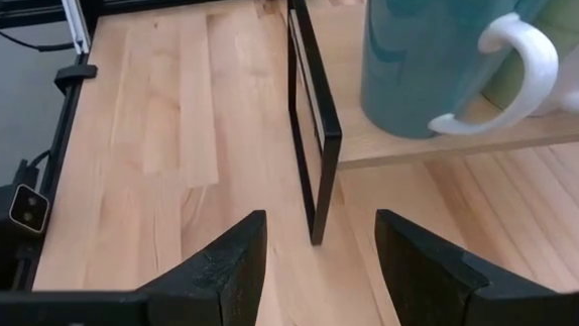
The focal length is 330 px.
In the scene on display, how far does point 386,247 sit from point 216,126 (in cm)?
38.8

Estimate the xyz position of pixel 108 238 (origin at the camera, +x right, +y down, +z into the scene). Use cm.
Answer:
(-20.0, 8.4, 36.2)

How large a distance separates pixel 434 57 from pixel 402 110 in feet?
0.16

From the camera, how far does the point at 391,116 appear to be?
23.0 centimetres

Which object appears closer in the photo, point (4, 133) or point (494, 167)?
point (494, 167)

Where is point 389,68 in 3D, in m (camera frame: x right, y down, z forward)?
(0.062, -0.058, 0.200)

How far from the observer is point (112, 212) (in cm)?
38.1

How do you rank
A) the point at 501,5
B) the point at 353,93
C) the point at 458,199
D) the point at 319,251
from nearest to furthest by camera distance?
the point at 501,5
the point at 353,93
the point at 319,251
the point at 458,199

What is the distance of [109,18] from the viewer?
0.62 m

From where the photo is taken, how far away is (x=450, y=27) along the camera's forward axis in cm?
16.0

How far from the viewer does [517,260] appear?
1.091 ft

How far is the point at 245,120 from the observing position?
1.501 feet

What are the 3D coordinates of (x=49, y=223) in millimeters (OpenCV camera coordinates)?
(-275, 69, 375)

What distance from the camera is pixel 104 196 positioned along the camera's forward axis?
0.39 meters

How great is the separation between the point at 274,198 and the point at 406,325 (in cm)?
30.5

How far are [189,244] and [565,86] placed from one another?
1.160 feet

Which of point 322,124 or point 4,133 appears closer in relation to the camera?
point 322,124

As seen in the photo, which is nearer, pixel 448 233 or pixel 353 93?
pixel 353 93

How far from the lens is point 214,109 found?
47.1cm

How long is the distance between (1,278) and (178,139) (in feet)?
0.77

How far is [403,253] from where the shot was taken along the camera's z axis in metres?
0.08

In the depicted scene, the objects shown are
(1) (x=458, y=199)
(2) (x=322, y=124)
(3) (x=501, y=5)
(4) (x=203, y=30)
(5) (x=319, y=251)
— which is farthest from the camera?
(4) (x=203, y=30)

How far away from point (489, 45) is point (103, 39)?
2.029 ft
